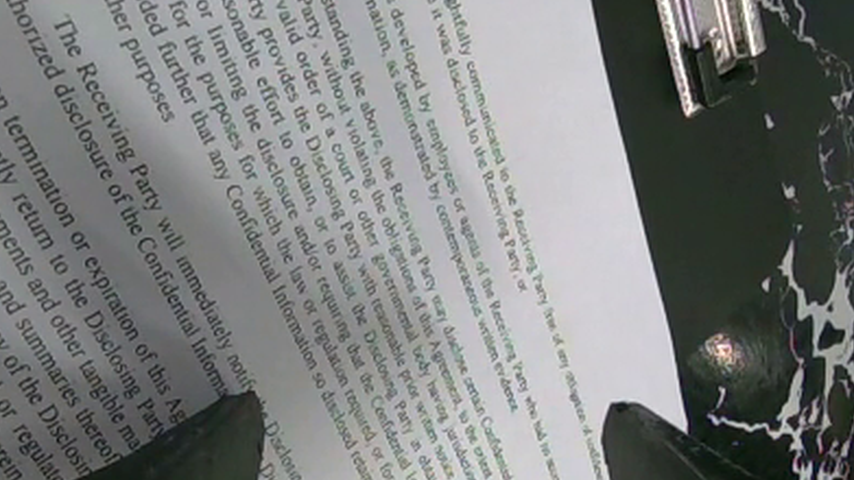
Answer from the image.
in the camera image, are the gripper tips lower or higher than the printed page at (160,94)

In the camera image, the gripper tips appear lower than the printed page at (160,94).

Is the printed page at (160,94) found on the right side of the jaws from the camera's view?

no

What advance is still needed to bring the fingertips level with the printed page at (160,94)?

It's 3.0 cm.

